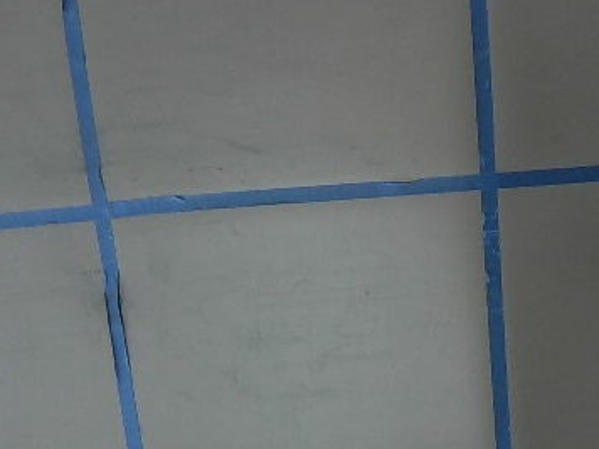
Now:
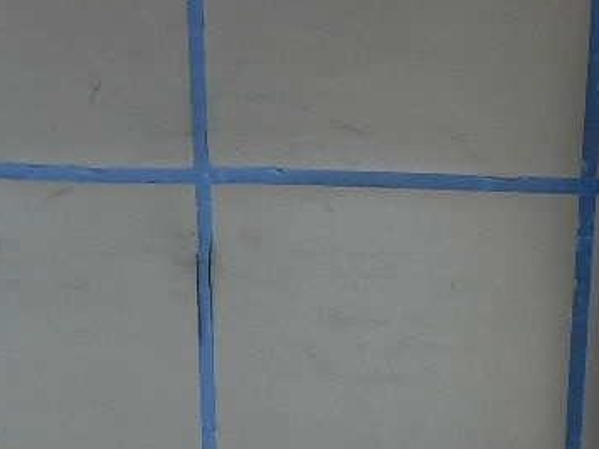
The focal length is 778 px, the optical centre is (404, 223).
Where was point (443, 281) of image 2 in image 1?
[357, 290]
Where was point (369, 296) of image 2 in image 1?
[285, 314]
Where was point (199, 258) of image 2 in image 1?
[108, 295]
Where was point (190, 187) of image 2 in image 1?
[90, 224]
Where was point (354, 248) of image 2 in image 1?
[264, 267]
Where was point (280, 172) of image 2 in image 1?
[181, 199]
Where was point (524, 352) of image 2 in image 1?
[445, 350]
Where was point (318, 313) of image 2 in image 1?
[237, 337]
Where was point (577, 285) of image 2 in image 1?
[489, 278]
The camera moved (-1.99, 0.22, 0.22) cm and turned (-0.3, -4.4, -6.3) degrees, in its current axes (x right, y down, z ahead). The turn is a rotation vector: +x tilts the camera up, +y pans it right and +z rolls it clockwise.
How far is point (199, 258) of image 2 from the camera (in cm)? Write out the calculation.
Match in image 1: (108, 295)
Lens distortion: small
Corrected for the turn = (108, 295) rotated by (0.3, 4.4, 6.3) degrees = (169, 260)
Disparity in x = 169 − 199 = -30 px
Pixels from centre = 169 − 404 = -235 px
Depth = (focal length × move right − pixels from centre × move ahead) ÷ disparity = (778 × (-1.99) − (-235) × 0.22) ÷ (-30) = (-1548.22 − (-51.7)) ÷ (-30) = -1496.52 ÷ (-30) = 49.9 cm
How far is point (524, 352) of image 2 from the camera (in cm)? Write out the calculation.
Match in image 1: (445, 350)
Lens distortion: small
Corrected for the turn = (445, 350) rotated by (0.3, 4.4, 6.3) degrees = (491, 354)
Disparity in x = 491 − 524 = -33 px
Pixels from centre = 491 − 404 = 87 px
Depth = (focal length × move right − pixels from centre × move ahead) ÷ disparity = (778 × (-1.99) − 87 × 0.22) ÷ (-33) = (-1548.22 − 19.14) ÷ (-33) = -1567.36 ÷ (-33) = 47.5 cm
